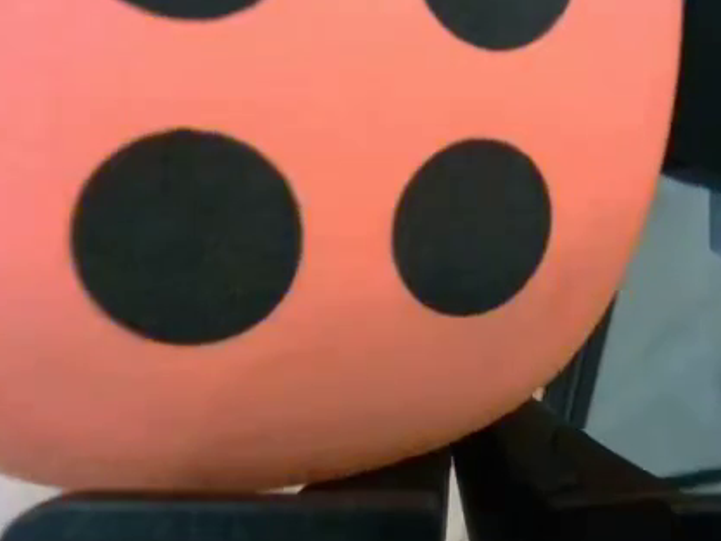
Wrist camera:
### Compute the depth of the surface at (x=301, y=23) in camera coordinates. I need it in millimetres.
Looks like 51 millimetres.

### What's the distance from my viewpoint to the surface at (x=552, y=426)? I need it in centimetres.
The camera is 7.2 centimetres from the surface at (x=552, y=426).

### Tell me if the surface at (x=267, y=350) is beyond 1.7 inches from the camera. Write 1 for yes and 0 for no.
1

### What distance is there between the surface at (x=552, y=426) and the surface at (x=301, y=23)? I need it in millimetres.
Just about 57 millimetres.

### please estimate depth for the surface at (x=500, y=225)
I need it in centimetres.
It's about 6.0 centimetres away.

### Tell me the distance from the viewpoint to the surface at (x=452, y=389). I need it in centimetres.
Approximately 6.5 centimetres.

